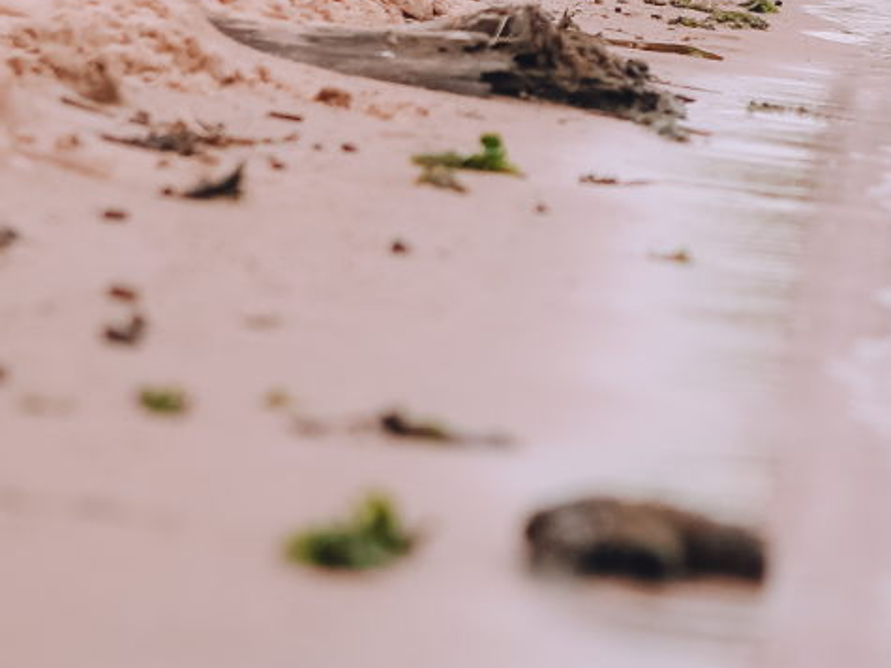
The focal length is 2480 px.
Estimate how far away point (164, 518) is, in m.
1.368
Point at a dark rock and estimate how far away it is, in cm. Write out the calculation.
Pixel: (640, 543)
Opposite edges: (524, 531), (766, 554)
Apparent size = √((766 − 524)² + (554 − 531)²) = 243 px
True size ≈ 13.5 cm
Distance from the camera = focal length × true size / apparent size = 2480 × 13.5 / 243 = 137.8 cm
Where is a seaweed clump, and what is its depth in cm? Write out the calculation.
Pixel: (355, 539)
Opposite edges: (287, 556), (407, 530)
Apparent size = √((407 − 287)² + (556 − 530)²) = 123 px
True size ≈ 6.8 cm
Distance from the camera = focal length × true size / apparent size = 2480 × 6.8 / 123 = 137.1 cm
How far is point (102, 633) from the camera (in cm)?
130.7
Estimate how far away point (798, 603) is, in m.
1.362
